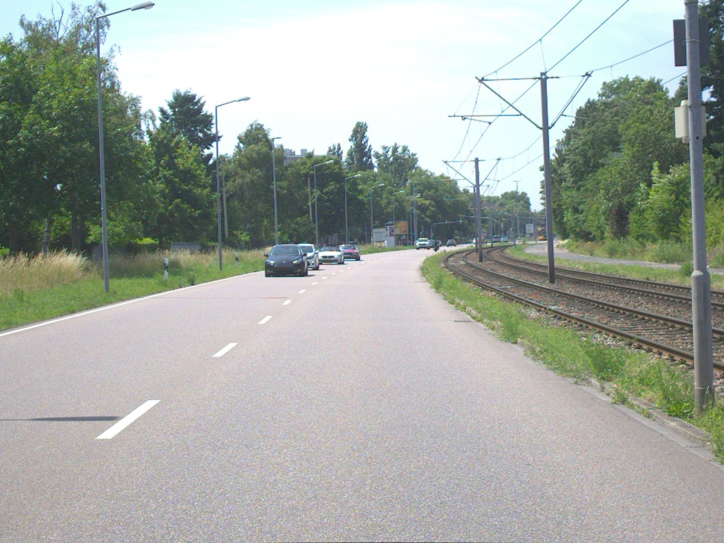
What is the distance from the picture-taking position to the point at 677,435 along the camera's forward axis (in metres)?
12.3

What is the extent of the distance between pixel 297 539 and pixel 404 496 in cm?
137

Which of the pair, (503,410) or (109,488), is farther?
(503,410)

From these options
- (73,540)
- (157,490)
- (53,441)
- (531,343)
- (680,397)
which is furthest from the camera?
(531,343)

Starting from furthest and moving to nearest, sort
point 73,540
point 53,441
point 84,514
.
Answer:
1. point 53,441
2. point 84,514
3. point 73,540

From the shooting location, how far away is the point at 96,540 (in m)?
7.97

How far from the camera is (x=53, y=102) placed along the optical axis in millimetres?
65307

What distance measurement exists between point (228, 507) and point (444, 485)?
1494 mm

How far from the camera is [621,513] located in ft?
28.7

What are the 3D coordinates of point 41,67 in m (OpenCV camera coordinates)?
(-13.88, -8.77, 67.33)

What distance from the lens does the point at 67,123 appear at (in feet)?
214

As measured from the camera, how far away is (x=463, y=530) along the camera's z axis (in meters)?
8.23

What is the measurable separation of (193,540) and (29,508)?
147 cm

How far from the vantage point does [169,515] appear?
28.5 ft

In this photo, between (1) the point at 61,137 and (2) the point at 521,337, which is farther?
(1) the point at 61,137

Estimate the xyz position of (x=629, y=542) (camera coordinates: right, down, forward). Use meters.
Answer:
(1.37, 1.38, 7.92)

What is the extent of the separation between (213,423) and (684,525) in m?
5.51

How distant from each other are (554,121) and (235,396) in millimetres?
40408

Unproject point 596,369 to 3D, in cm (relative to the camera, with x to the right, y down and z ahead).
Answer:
(265, 109, 1747)

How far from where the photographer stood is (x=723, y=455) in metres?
11.1

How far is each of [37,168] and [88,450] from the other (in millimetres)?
57294

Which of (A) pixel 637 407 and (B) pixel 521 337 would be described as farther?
(B) pixel 521 337

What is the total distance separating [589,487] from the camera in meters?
9.59
